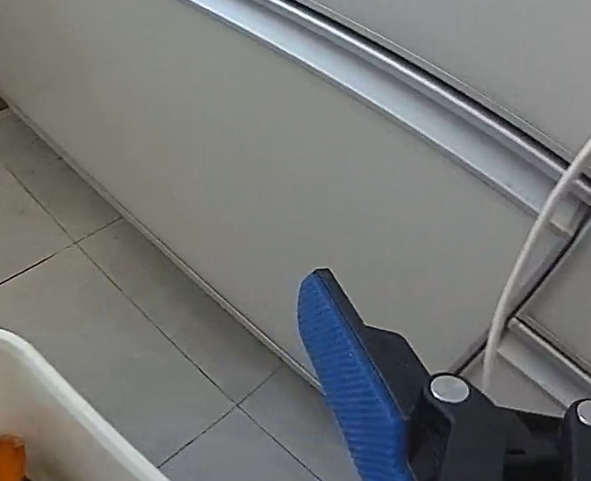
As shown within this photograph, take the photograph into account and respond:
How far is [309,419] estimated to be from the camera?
1.928 feet

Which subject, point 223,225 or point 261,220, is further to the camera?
point 223,225

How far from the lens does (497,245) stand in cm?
32.8

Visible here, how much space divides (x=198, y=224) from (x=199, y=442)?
0.752 ft

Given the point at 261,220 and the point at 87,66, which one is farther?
the point at 87,66

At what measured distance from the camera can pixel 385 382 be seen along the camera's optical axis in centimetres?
8.6

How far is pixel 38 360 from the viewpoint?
27.8 centimetres

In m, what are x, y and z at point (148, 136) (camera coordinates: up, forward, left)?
(0.099, 0.500, 0.140)

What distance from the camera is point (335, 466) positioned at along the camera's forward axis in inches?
21.98

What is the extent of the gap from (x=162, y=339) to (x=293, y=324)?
18.5 cm

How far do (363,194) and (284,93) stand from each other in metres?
0.089

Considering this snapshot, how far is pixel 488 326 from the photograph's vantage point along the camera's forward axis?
36.3 cm

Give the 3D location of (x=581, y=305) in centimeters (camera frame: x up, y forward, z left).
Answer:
(-4.8, 31.1, -18.6)

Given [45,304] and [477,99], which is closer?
[477,99]

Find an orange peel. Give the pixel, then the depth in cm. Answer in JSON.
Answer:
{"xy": [6, 470], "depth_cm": 34.6}

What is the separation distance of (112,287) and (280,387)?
0.233 m

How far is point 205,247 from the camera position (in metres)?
0.532

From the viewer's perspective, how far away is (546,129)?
27.4 centimetres
